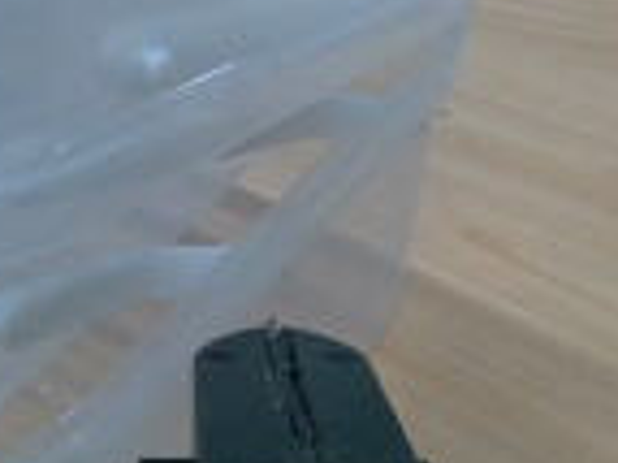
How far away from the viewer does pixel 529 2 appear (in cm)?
43.7

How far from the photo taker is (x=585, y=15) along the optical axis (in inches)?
16.88

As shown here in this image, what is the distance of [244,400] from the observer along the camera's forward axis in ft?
0.332

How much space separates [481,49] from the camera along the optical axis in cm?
41.3

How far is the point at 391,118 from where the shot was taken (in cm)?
23.2

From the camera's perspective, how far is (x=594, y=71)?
40.0 centimetres

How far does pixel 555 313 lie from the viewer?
0.308 meters

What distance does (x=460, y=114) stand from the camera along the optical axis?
382 mm
